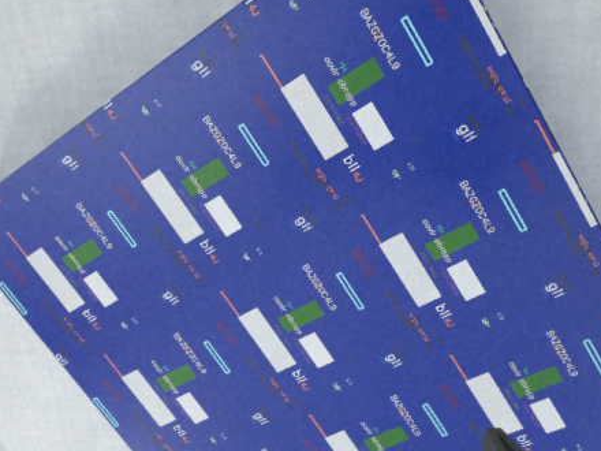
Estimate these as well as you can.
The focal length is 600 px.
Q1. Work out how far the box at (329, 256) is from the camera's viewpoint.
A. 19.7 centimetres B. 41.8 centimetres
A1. A. 19.7 centimetres

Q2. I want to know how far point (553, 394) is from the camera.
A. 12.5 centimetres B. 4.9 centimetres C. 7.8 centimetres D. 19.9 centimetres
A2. D. 19.9 centimetres

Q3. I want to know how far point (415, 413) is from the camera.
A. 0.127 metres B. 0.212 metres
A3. B. 0.212 metres

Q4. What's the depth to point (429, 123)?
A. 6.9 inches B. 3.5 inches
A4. A. 6.9 inches

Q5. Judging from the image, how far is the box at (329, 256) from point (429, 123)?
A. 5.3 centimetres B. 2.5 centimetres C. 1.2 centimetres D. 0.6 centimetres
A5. A. 5.3 centimetres

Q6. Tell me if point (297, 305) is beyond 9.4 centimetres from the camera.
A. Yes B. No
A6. A. Yes

